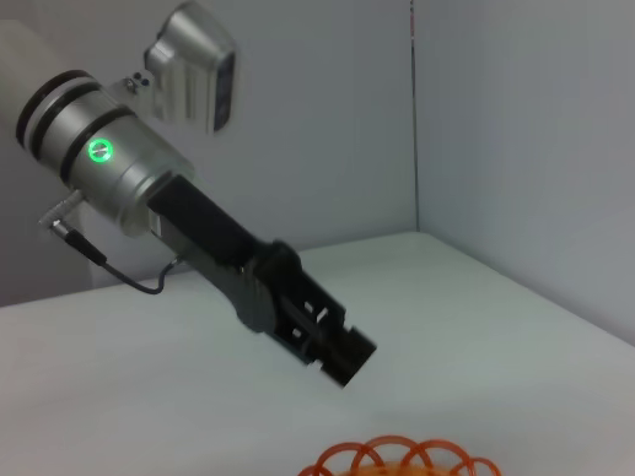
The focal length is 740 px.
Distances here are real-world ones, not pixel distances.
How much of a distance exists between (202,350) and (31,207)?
1.866ft

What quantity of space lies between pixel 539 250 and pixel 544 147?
101 millimetres

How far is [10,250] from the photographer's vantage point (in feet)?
3.650

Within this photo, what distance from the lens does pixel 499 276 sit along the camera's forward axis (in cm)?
75.6

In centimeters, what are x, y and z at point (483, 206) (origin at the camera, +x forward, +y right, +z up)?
(77.8, 17.4, 3.3)

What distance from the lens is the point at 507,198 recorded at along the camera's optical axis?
0.732 m

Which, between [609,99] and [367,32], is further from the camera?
[367,32]

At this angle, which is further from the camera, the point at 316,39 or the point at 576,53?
the point at 316,39

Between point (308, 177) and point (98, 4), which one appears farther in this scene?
point (308, 177)

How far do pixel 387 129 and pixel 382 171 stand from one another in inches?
1.97

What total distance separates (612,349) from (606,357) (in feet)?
0.054

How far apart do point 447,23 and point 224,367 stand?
0.424 m

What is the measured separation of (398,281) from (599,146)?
25.1 cm

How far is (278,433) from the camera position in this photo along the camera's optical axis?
1.680 ft

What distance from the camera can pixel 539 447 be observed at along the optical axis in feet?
1.550

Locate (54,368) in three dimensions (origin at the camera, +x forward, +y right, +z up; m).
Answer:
(0.635, -0.221, -0.110)

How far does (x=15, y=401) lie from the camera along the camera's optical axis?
58.6 cm

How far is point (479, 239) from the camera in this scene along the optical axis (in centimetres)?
80.0

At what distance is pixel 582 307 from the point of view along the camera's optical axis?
2.148 feet

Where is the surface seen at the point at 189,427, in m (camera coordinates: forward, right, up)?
(0.530, -0.091, -0.135)

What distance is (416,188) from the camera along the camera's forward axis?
0.913 m

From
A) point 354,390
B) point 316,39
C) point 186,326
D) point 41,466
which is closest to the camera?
point 41,466

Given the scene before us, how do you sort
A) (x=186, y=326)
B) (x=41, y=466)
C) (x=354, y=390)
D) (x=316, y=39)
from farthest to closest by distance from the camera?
(x=316, y=39) → (x=186, y=326) → (x=354, y=390) → (x=41, y=466)
